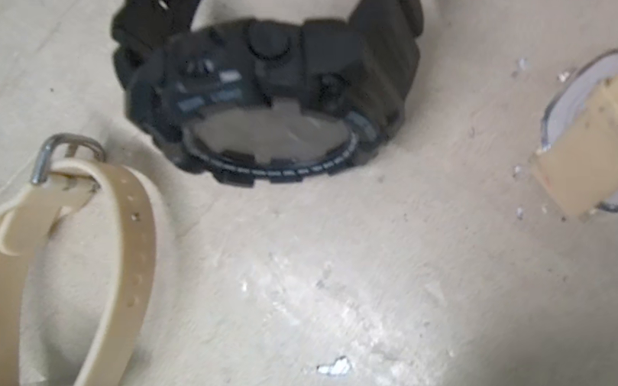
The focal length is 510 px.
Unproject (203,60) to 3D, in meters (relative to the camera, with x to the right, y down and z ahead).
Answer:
(-0.019, -0.024, 0.110)

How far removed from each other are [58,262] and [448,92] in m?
0.14

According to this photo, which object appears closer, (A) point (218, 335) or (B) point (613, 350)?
(B) point (613, 350)

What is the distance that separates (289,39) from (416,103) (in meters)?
0.05

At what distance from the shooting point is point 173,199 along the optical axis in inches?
6.90

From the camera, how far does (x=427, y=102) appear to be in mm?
141

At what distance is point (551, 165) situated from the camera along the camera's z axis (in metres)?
0.11

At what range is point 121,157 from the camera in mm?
184

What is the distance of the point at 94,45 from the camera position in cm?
18.8

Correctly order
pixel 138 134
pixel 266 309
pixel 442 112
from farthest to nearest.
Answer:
1. pixel 138 134
2. pixel 266 309
3. pixel 442 112

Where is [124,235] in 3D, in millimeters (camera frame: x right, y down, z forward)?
(-48, 11, 160)

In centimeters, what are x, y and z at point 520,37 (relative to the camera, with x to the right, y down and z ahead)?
(5.7, -3.9, 13.0)

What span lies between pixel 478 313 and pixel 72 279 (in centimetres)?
13.2

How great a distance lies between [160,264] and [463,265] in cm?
9.6

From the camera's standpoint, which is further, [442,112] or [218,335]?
[218,335]

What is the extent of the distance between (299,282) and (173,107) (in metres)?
0.06

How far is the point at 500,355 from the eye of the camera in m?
0.13

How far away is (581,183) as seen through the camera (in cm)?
10.1

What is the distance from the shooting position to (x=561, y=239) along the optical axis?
0.12 metres

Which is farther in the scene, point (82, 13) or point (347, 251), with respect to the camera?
point (82, 13)

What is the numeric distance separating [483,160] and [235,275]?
81 millimetres

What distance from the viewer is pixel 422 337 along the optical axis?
5.52 inches

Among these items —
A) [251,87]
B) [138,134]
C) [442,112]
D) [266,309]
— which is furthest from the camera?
[138,134]
